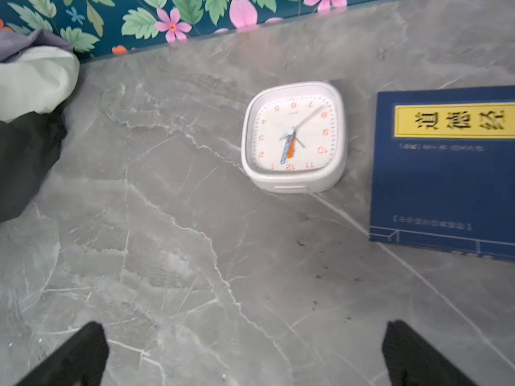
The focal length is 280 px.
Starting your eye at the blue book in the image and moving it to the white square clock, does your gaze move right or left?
Left

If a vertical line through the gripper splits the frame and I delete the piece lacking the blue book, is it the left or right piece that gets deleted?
Left

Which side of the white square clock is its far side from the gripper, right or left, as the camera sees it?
Right

